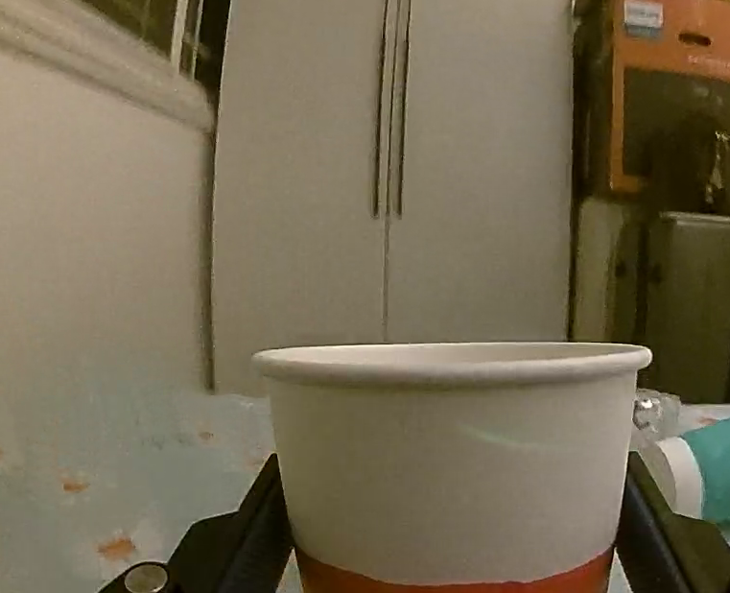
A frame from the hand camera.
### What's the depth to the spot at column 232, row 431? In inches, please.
18.8 inches

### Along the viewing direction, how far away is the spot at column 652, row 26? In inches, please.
46.9 inches

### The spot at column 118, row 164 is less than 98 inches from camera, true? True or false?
true

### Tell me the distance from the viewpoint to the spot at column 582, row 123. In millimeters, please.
1495 millimeters

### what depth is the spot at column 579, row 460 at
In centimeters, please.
7.7 centimeters

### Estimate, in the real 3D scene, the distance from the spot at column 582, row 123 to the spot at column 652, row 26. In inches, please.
14.2 inches

